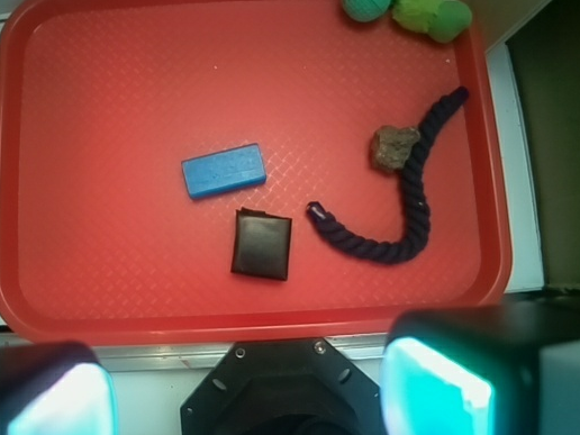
[request] Estimate depth: point (x=307, y=256).
[reply] 11.5 inches
[request] Depth of point (x=156, y=395) from the viewer?
[reply] 10.5 inches
[request] point (x=388, y=54) or point (x=133, y=248) nearer to camera
[reply] Point (x=133, y=248)
[request] From where this photo was taken, how far away is point (x=71, y=178)?
[reply] 10.9 inches
[request] How far into the scene is point (x=563, y=89), counting from the camera?
[reply] 11.5 inches
[request] For this image, determine the depth of point (x=242, y=199).
[reply] 11.5 inches
